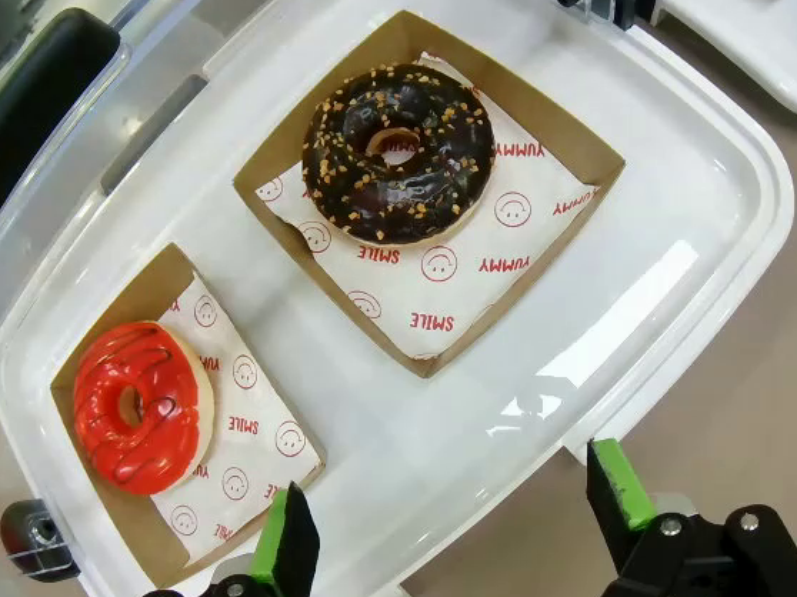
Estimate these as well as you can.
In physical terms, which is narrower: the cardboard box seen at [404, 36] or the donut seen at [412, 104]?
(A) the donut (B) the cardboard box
(A)

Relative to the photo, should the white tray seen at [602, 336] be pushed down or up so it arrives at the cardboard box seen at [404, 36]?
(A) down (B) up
(B)

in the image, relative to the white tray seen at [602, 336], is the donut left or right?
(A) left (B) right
(A)

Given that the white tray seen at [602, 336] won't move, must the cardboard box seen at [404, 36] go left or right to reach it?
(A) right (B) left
(A)

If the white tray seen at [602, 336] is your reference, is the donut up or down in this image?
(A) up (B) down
(A)

